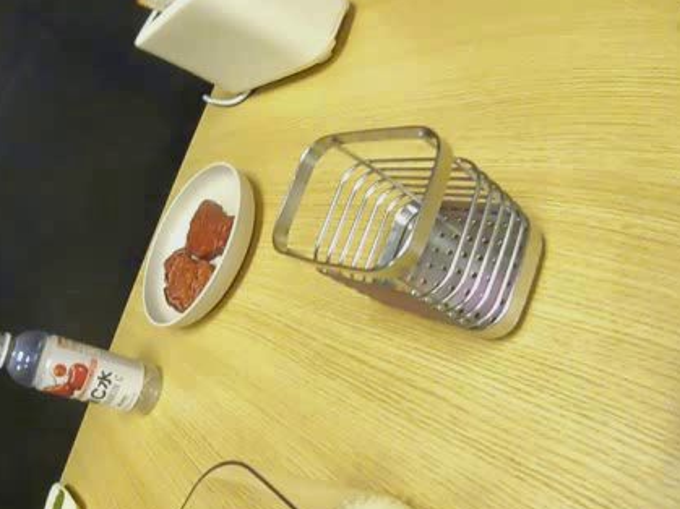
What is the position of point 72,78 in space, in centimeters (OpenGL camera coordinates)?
(-35.1, 31.7, -65.3)

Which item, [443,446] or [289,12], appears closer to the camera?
[443,446]

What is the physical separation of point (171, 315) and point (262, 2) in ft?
1.27

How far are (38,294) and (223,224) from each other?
0.32 m

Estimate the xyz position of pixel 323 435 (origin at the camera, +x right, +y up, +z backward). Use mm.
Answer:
(-6, -140, -341)

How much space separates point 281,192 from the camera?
512 mm

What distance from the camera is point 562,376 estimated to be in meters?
0.24

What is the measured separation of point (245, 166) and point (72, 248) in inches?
11.70

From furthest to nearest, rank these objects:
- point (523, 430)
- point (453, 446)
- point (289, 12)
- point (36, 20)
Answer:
point (36, 20) → point (289, 12) → point (453, 446) → point (523, 430)

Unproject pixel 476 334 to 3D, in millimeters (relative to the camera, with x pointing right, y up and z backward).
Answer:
(79, -45, -285)

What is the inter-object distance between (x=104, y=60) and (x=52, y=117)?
13.4 centimetres

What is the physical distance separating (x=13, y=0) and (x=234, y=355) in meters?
0.67

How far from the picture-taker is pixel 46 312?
643 mm

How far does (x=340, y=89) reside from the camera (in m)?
0.50

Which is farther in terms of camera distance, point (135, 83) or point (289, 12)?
point (135, 83)

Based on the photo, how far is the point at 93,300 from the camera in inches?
27.06

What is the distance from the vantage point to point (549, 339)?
10.10 inches

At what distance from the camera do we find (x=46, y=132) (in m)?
0.63

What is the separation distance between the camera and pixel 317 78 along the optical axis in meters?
0.54

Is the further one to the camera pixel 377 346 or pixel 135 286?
pixel 135 286

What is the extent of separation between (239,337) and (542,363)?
0.30m

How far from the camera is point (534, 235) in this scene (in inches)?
10.55

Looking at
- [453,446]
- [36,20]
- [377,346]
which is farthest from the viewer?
[36,20]
